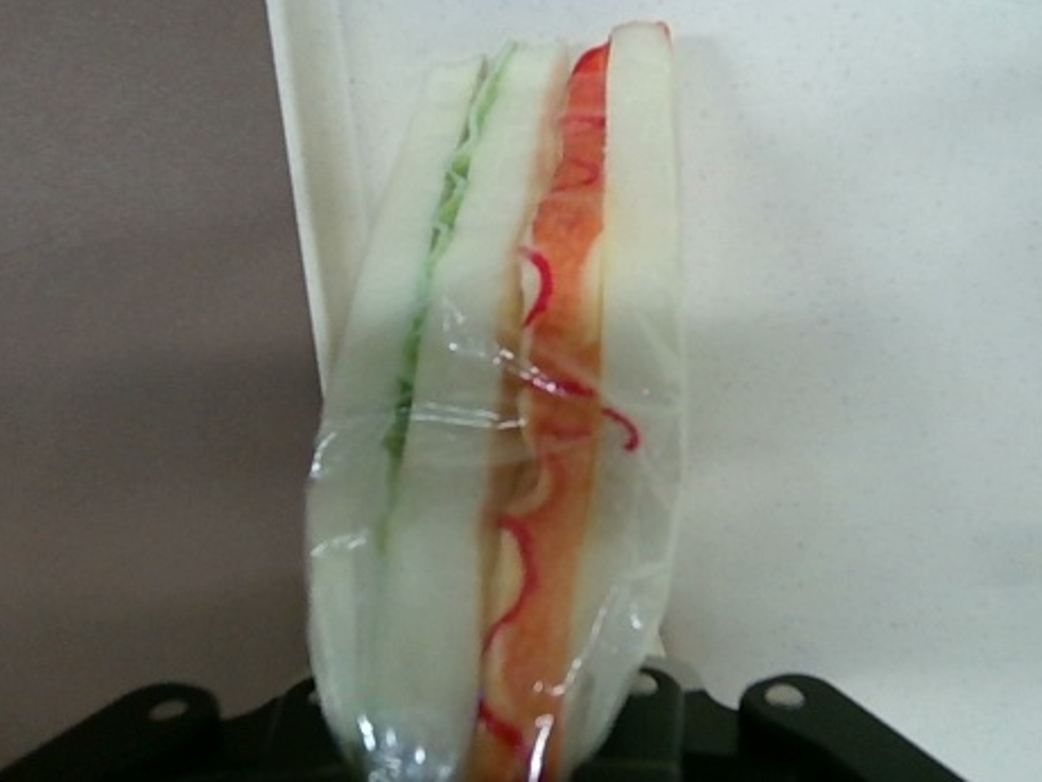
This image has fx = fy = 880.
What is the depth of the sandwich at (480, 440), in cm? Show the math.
True span ≈ 4.9 cm
Edge pixels: (317, 440), (683, 440)
Span in the image = 683 - 317 = 366 px
Depth = focal length * true span / span in the image = 880 * 4.9 / 366 = 11.8 cm
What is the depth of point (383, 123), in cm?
17.9
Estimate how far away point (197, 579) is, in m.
0.204
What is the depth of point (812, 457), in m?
0.185
